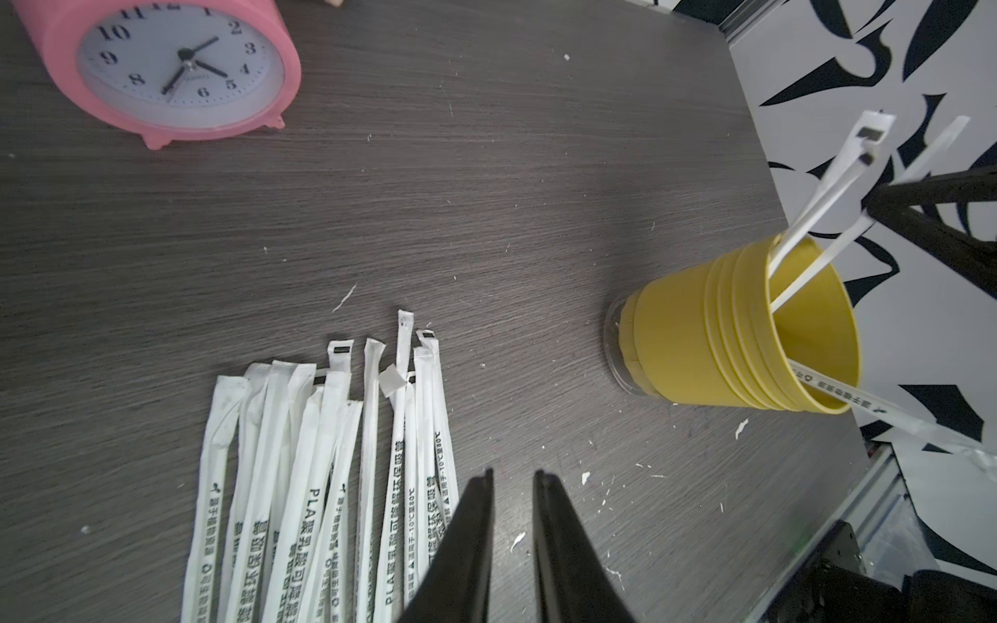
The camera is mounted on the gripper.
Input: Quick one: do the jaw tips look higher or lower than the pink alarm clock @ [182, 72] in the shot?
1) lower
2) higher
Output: 1)
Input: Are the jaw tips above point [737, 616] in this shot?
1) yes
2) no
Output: 1)
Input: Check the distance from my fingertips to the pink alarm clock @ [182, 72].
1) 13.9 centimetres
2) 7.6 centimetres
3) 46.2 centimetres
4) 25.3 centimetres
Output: 4)
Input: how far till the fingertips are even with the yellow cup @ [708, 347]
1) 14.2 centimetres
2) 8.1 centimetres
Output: 1)
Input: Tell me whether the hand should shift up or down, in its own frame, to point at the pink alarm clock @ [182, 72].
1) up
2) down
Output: 1)
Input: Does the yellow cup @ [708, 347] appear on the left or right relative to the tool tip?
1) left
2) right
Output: 2)
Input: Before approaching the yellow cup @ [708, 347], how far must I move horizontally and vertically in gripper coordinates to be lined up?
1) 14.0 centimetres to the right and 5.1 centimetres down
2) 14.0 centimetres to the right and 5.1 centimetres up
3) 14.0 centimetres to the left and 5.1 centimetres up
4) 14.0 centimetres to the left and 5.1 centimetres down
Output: 1)
